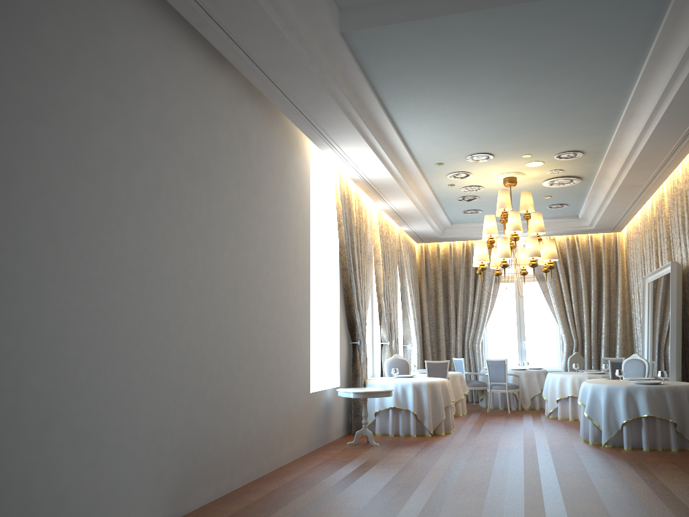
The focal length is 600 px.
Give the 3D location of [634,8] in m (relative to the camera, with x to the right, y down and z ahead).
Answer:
(2.57, -2.22, 5.29)

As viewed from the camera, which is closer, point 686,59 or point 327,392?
point 686,59

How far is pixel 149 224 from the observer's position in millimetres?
4663

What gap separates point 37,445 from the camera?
11.5 ft

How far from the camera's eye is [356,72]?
6.37 metres

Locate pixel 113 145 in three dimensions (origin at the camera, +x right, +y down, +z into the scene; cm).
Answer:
(-166, -82, 429)

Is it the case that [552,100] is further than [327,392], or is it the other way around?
[327,392]

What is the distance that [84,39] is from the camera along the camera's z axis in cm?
406

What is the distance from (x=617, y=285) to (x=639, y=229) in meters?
2.07

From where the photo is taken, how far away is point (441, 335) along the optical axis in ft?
49.7

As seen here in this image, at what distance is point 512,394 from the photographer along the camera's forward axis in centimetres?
1298

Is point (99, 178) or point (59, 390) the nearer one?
point (59, 390)

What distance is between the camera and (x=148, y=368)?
15.0 ft

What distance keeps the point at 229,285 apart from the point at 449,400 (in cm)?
507

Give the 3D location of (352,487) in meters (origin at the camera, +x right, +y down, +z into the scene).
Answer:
(0.08, 2.25, 5.87)

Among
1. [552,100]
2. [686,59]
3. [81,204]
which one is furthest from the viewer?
[552,100]

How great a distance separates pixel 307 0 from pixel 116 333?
10.2ft

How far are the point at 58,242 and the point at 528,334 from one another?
19.5 m

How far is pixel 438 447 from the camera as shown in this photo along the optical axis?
8184mm

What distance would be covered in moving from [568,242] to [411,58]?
9960mm

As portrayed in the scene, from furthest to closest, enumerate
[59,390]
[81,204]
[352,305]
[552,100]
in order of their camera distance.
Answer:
[352,305]
[552,100]
[81,204]
[59,390]

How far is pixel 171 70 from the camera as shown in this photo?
200 inches

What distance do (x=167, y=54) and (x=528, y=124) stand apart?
16.4 ft
